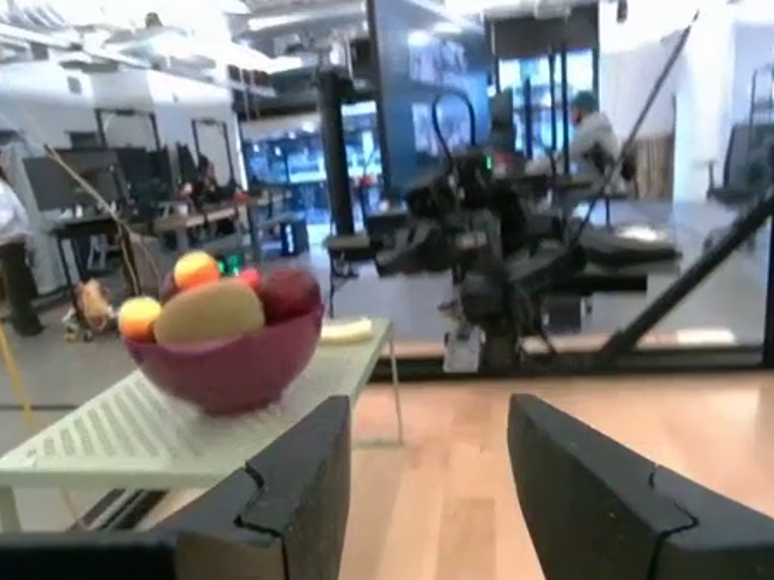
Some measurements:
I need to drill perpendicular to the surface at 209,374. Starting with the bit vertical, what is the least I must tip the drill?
~64°.
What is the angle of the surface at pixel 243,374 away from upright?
~25°.
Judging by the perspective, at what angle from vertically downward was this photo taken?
~75°.
